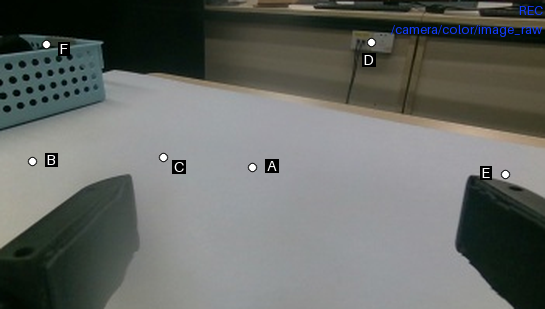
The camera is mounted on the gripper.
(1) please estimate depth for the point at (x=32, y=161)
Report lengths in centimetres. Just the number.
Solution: 32.2
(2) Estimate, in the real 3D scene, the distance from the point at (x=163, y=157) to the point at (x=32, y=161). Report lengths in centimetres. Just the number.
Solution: 12.6
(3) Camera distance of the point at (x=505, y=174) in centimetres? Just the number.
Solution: 32.1
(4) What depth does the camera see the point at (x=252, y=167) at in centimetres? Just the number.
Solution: 32.5
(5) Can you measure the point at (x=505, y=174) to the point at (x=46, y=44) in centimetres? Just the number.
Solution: 64.3
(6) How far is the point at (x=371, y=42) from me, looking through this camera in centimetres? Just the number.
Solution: 140.4
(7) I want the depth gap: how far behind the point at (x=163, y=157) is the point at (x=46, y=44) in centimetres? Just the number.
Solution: 19.1
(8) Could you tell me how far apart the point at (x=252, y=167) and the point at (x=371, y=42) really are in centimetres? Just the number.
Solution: 125.2
